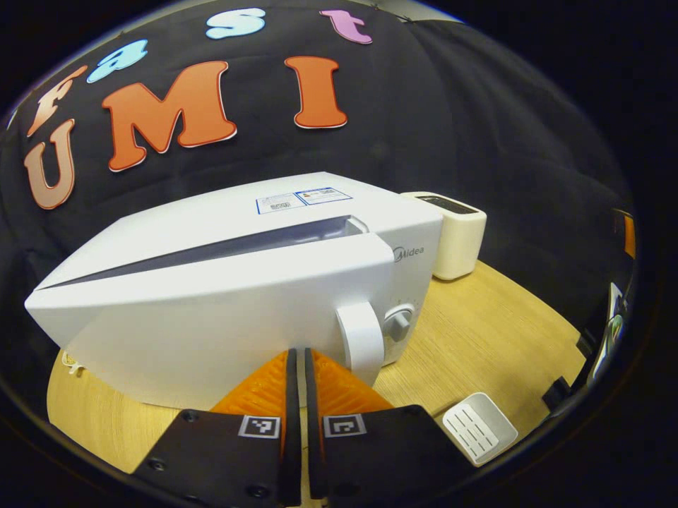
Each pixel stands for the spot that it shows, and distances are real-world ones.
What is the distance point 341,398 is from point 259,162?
0.576m

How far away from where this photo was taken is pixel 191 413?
54 mm

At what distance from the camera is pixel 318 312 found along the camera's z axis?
0.126m

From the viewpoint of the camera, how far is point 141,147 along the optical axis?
336 millimetres

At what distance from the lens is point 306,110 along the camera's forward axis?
1.532ft

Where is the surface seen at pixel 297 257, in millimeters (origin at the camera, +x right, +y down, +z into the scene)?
(-22, 2, 117)

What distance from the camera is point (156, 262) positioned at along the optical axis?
115mm

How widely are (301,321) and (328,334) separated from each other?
0.024 meters

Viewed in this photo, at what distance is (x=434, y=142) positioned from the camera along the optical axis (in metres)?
0.656

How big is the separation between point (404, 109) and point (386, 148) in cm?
18.1

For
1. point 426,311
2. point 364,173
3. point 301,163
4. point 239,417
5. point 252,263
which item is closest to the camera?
point 239,417

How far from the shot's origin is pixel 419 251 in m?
0.169

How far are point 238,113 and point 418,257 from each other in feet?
1.777

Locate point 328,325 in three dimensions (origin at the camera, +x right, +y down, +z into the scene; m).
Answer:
(-0.005, 0.050, 0.133)

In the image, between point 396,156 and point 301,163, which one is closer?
point 301,163

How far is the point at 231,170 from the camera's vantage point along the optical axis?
48.4 cm

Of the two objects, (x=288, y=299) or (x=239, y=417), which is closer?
(x=239, y=417)

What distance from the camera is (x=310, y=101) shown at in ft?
1.494

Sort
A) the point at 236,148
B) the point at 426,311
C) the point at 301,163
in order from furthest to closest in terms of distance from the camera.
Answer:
the point at 301,163 → the point at 236,148 → the point at 426,311

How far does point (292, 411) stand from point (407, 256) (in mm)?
138

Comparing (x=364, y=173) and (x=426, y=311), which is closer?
(x=426, y=311)

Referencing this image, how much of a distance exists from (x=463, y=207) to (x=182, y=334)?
0.495 metres

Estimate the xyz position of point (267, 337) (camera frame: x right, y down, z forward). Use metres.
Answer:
(-0.042, 0.058, 0.124)
